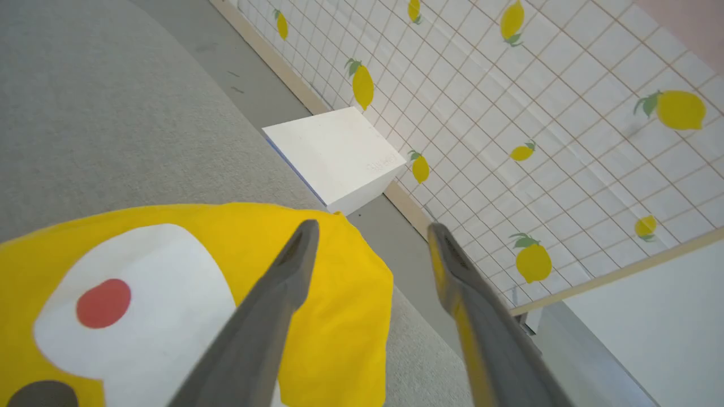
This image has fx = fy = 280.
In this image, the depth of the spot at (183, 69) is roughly 29 centimeters.
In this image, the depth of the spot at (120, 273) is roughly 14 centimeters.
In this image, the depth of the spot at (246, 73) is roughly 89 centimeters.
